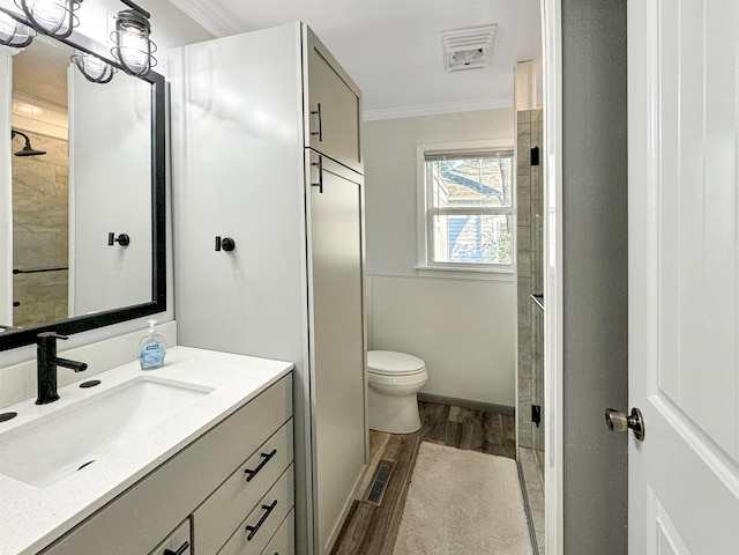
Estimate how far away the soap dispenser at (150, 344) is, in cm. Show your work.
Opposite edges: (151, 319), (151, 369)
Actual size ≈ 17.8 cm
Size in pixels = 369 - 319 = 50 px
Focal length ≈ 380 px
Depth = focal length * actual size / size in pixels = 380 * 17.8 / 50 = 135.3 cm
